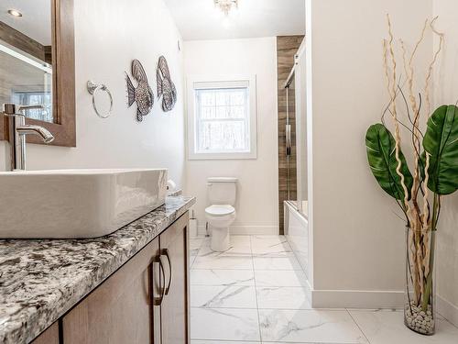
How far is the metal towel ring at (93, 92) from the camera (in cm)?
139.4
